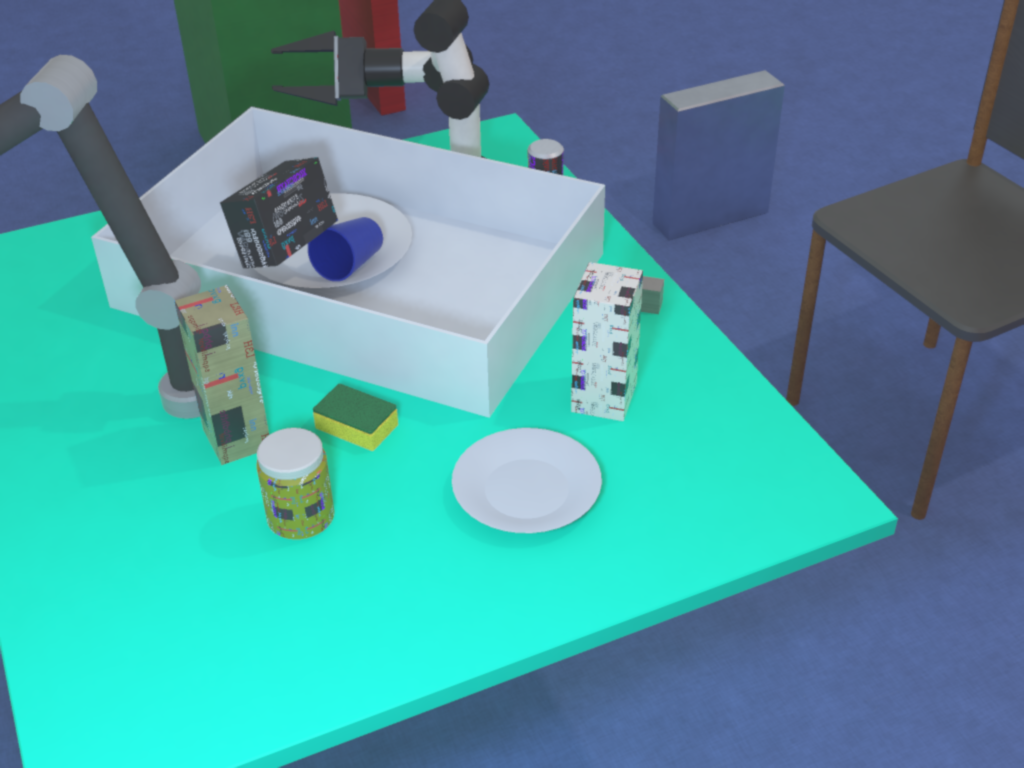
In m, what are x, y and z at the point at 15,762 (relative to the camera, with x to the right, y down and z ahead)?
(-0.799, 0.609, 2.108)

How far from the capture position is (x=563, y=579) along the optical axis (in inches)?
57.94

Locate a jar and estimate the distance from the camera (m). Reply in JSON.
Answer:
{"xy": [295, 483], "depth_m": 1.462}

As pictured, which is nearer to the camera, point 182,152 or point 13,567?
point 13,567

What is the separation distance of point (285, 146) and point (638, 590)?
1.011 metres

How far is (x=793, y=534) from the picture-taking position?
1.519 metres

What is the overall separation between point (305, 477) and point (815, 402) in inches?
61.00

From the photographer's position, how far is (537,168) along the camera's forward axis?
6.353 ft

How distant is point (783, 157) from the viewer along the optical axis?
3509 millimetres

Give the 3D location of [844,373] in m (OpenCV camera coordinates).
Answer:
(0.715, -0.023, 2.819)

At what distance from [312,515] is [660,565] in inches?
15.78

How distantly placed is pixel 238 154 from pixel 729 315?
131.7 centimetres

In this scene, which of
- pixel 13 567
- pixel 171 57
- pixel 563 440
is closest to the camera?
pixel 13 567

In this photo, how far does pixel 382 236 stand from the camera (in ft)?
6.337

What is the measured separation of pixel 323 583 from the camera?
147.3 cm

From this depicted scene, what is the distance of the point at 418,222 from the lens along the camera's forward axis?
2027mm

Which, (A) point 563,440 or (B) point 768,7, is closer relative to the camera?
(A) point 563,440

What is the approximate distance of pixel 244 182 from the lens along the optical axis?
2.104 metres
